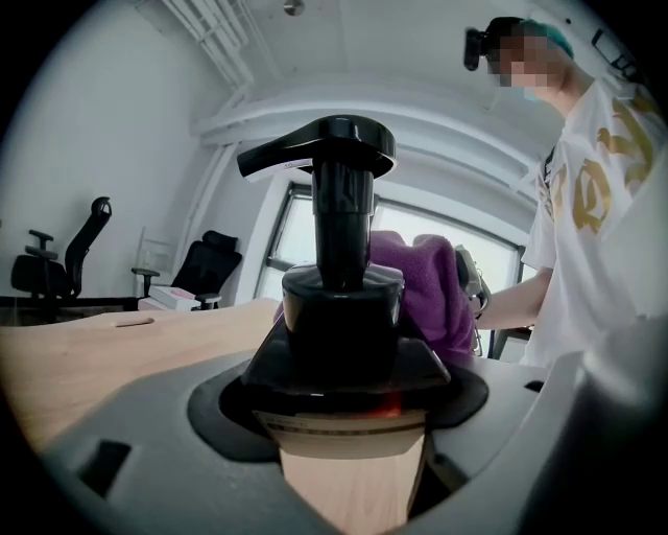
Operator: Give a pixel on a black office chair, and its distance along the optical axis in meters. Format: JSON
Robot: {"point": [206, 275], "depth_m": 1.1}
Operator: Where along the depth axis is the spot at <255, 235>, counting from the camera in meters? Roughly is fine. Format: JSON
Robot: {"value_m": 1.3}
